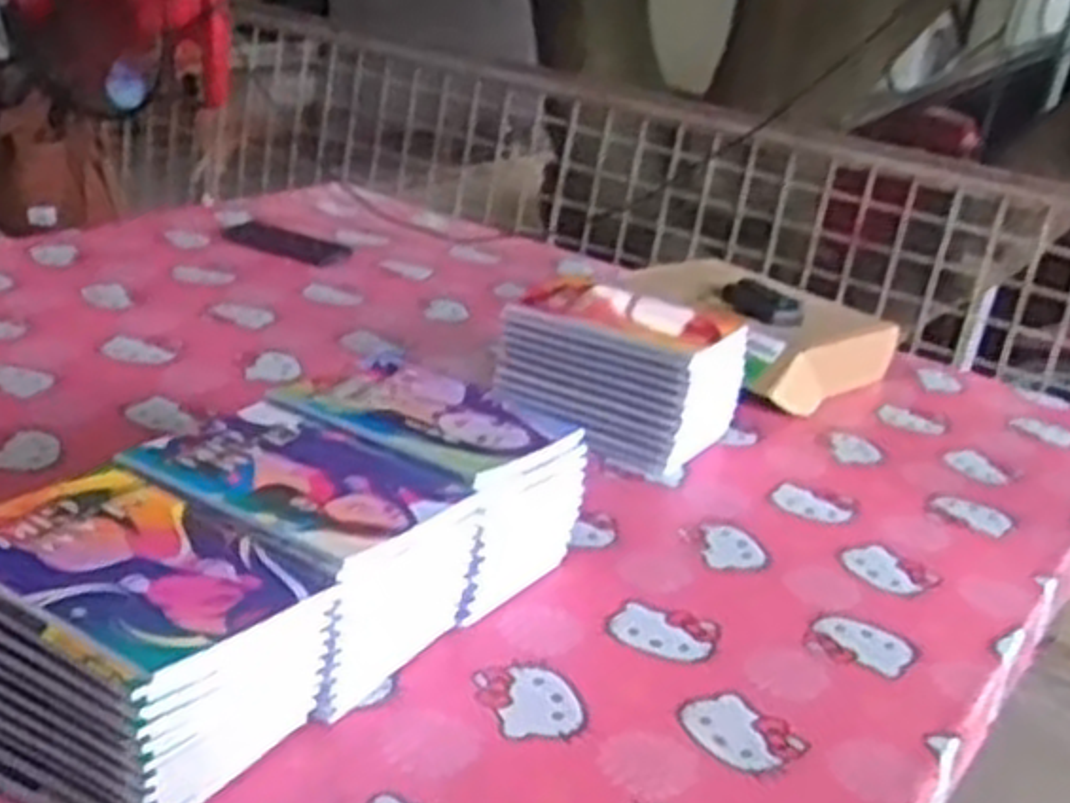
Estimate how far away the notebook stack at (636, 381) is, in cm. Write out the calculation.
Endpoints: (498, 346), (737, 407)
Actual span ≈ 23.7 cm
Span in pixels = √((737 − 498)² + (407 − 346)²) = 247 px
Focal length ≈ 1370 px
Depth = focal length × actual span / span in pixels = 1370 × 23.7 / 247 = 131.5 cm
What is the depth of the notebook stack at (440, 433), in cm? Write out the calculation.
Endpoints: (374, 357), (550, 573)
Actual span ≈ 21.2 cm
Span in pixels = √((550 − 374)² + (573 − 357)²) = 279 px
Depth = focal length × actual span / span in pixels = 1370 × 21.2 / 279 = 104.1 cm
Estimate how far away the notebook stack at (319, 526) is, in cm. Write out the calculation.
Endpoints: (139, 444), (352, 710)
Actual span ≈ 22.9 cm
Span in pixels = √((352 − 139)² + (710 − 444)²) = 341 px
Depth = focal length × actual span / span in pixels = 1370 × 22.9 / 341 = 92.0 cm
